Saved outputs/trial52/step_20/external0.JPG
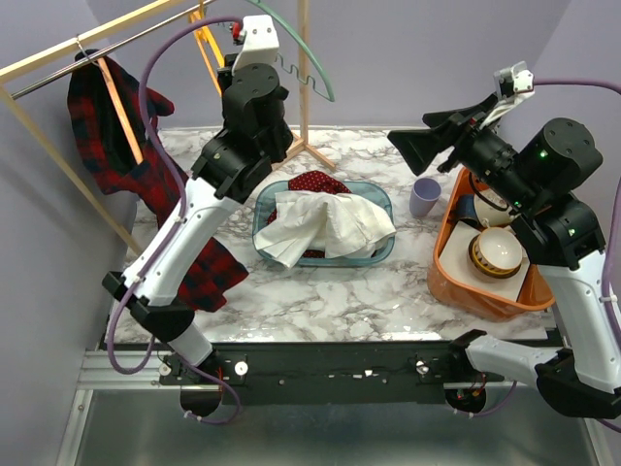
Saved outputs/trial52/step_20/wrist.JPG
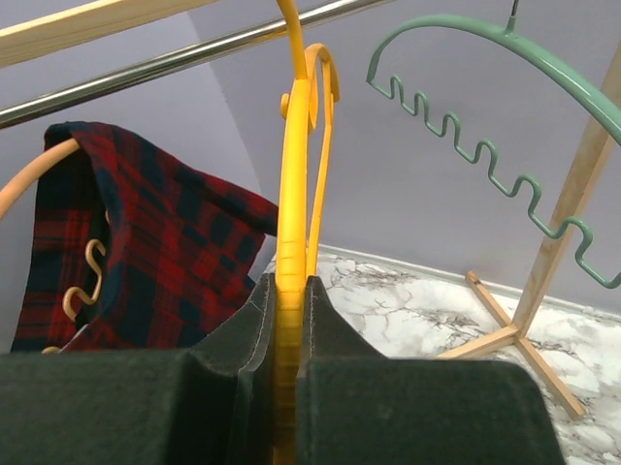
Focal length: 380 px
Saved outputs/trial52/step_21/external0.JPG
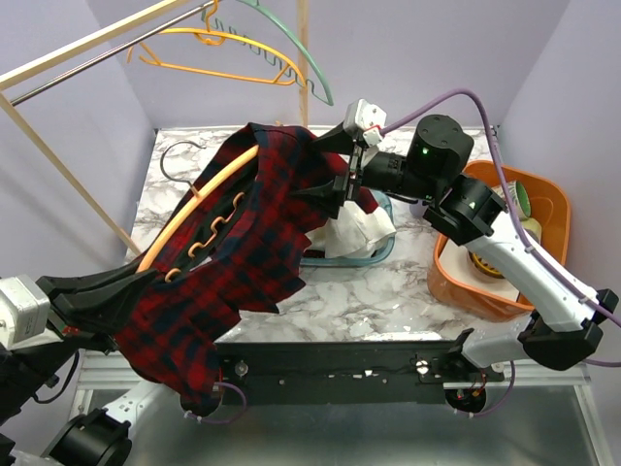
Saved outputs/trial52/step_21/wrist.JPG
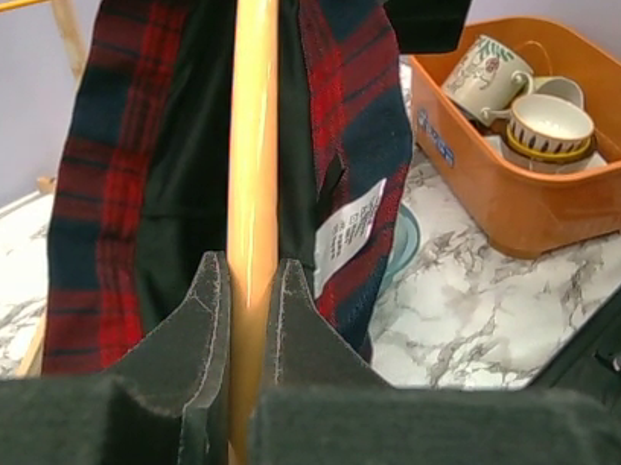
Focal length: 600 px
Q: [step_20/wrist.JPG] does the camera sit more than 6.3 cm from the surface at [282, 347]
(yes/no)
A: yes
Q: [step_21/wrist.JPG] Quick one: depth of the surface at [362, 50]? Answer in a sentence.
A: Its depth is about 19.4 cm.
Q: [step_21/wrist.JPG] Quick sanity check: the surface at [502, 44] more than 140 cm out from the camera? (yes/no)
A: no
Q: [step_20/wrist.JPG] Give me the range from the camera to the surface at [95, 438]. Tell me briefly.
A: About 3.0 cm from the camera.
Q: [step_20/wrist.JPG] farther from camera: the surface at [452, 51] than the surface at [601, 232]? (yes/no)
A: no
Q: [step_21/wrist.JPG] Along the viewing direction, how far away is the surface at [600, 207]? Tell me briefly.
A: 76.6 cm from the camera.
